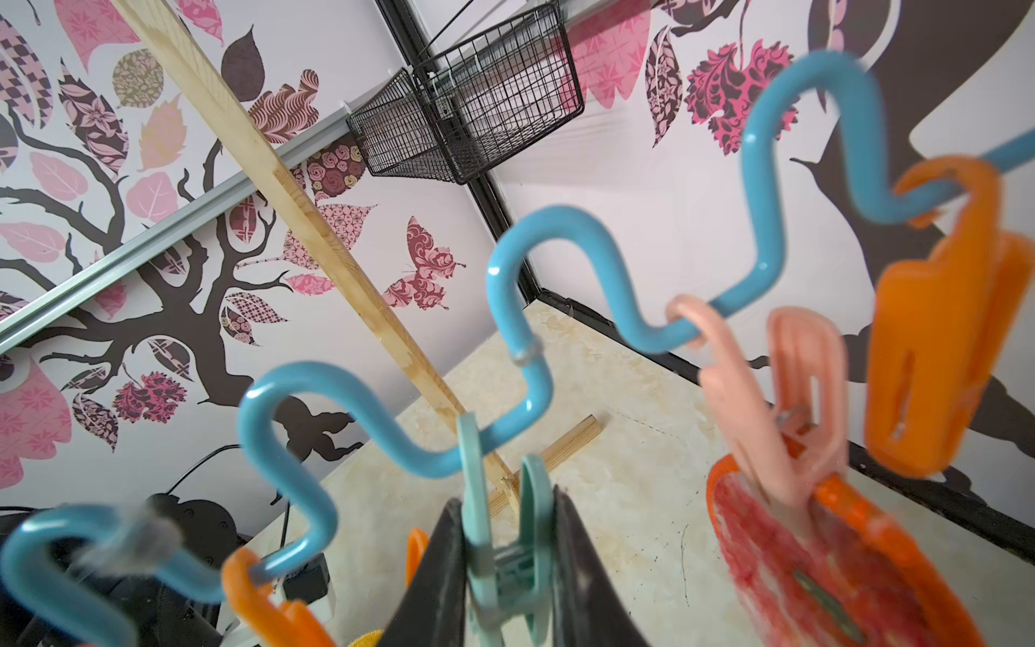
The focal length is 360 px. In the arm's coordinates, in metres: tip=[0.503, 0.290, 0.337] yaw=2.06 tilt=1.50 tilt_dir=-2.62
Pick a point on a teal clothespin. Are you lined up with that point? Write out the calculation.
Teal clothespin: at (504, 559)
Where the gripper would land if lowered straight down: (506, 518)
Offset right in the image ≈ -0.001 m
Offset up in the image ≈ -0.010 m
Image right, in the arm's axes = (cos(yaw), sin(yaw)) = (cos(2.06), sin(2.06)) = (-0.470, 0.883)
Image up, in the arm's axes = (-sin(yaw), cos(yaw)) = (-0.883, -0.470)
Move = offset right × image right + offset up × image up = -0.001 × (-0.470, 0.883) + (-0.010) × (-0.883, -0.470) = (0.009, 0.004) m
Target = tip + move = (0.503, 0.290) + (0.009, 0.004) = (0.512, 0.294) m
Distance to move = √(0.009² + 0.004²) = 0.010 m
Lined up (within 0.02 m)? 0.010 < 0.02, so yes
